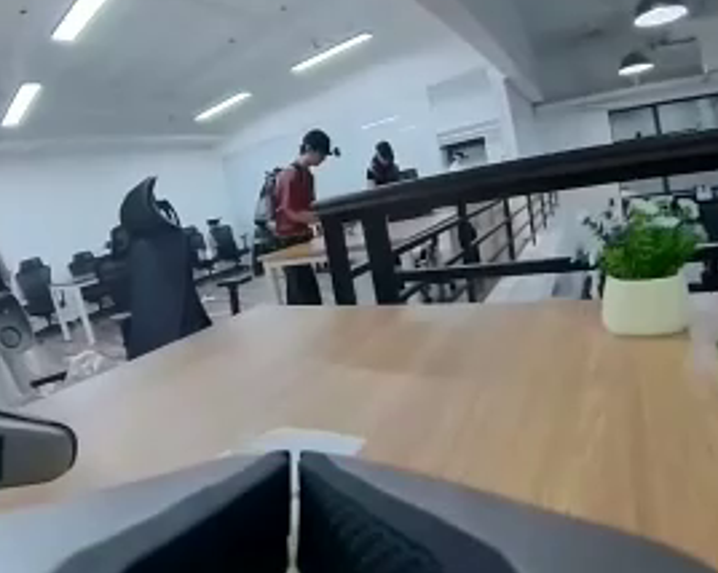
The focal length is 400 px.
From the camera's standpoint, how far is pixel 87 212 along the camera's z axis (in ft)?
16.09

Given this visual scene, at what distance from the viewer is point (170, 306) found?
1.05 m

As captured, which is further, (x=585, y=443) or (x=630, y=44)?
(x=630, y=44)

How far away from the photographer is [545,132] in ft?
19.40

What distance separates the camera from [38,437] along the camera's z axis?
0.14 m

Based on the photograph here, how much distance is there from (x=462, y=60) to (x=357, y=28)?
4.690 feet

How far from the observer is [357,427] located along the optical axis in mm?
446

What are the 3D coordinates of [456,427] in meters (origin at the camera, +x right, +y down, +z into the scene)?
(0.103, 0.145, 0.415)

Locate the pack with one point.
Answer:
(301,443)

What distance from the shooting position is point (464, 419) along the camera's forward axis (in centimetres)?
42.8

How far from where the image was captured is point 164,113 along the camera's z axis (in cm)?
557.5

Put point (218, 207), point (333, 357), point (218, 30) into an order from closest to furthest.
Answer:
point (333, 357) < point (218, 30) < point (218, 207)

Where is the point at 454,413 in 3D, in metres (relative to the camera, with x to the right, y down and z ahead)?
(0.106, 0.140, 0.442)

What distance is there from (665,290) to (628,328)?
0.07m

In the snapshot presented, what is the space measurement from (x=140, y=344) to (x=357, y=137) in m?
4.96

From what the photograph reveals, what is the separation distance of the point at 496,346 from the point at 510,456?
0.25m

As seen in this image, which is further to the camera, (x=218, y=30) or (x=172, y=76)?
(x=172, y=76)

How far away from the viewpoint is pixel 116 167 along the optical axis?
17.209ft
